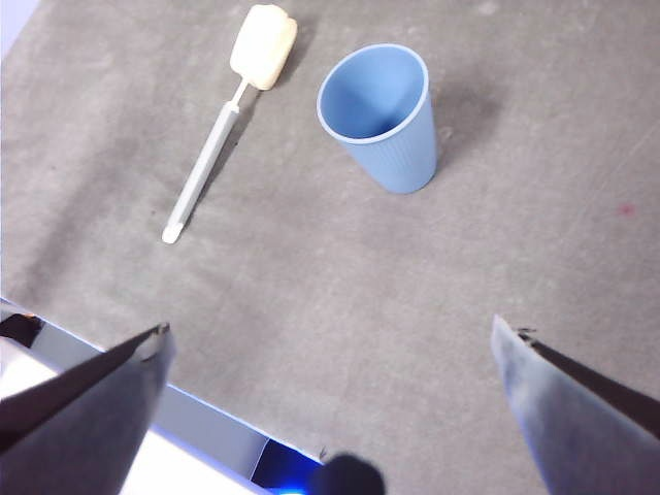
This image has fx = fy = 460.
<question>What distance along the pointing axis separates the jaws from the blue ribbed cup in millimetres?</question>
<answer>291</answer>
<question>What's the sideways correction so the jaws line up with the blue ribbed cup in millimetres? Count right as positive.</question>
<answer>+31</answer>
<question>How much left-right adjustment before the fingers are lined up with the brush handle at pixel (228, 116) in millimetres? Count right as positive.</question>
<answer>-117</answer>
<question>How much higher or lower than the tool line is the brush handle, as seen by the wrist camera in millimetres? Use signs: + is down.</question>
<answer>-21</answer>
<question>Report the distance the brush handle lies ahead of the fingertips along the gripper's heading. (in millimetres)</question>
<answer>405</answer>
